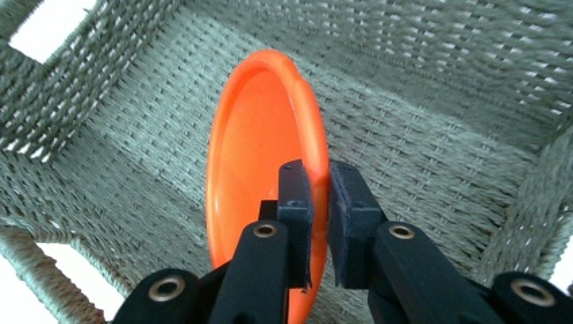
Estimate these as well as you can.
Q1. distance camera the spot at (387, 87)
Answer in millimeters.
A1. 249 millimeters, roughly.

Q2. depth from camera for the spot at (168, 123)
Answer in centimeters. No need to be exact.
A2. Roughly 29 centimeters from the viewpoint.

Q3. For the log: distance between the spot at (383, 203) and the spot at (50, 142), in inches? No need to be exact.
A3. Somewhere around 13 inches.

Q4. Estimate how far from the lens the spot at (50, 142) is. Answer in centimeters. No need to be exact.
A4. I'd say 29 centimeters.

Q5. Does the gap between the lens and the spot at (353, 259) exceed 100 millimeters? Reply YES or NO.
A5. NO

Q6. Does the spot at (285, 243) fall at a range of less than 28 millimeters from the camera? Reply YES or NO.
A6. NO

